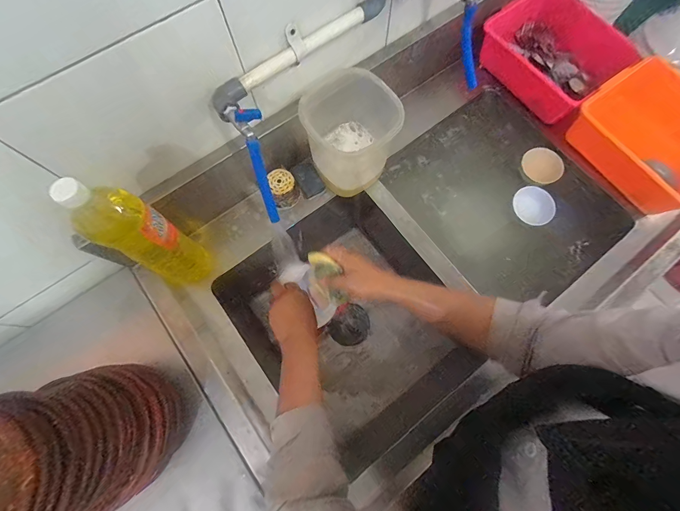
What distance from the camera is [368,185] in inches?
27.34

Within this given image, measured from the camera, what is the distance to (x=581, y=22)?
2.394 ft

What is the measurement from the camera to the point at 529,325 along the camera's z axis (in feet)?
1.367

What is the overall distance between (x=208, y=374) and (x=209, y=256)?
0.771 feet

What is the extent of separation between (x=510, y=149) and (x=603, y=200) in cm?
22.7

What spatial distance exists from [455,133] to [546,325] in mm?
502

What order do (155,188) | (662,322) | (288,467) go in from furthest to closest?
(155,188) → (288,467) → (662,322)

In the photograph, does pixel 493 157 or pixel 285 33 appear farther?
pixel 493 157

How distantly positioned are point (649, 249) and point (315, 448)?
0.855m

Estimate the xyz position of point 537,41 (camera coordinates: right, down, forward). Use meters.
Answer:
(0.483, -0.524, 0.757)

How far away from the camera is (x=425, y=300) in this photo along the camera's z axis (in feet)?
1.600

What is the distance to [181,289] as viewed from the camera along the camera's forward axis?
2.055ft

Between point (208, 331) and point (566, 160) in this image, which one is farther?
point (566, 160)

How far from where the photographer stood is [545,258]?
26.54 inches

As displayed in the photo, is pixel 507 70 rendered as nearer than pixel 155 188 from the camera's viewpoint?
No

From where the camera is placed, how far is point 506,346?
0.436 metres

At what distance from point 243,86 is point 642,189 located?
0.812m

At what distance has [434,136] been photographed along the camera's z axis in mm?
731

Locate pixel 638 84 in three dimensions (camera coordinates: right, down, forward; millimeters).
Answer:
(629, -360, 649)

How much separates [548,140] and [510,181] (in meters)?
0.133

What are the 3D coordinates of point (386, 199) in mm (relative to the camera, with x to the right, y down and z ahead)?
(104, -123, 688)

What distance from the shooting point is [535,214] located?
0.690 metres

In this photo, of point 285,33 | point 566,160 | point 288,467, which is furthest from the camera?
point 566,160
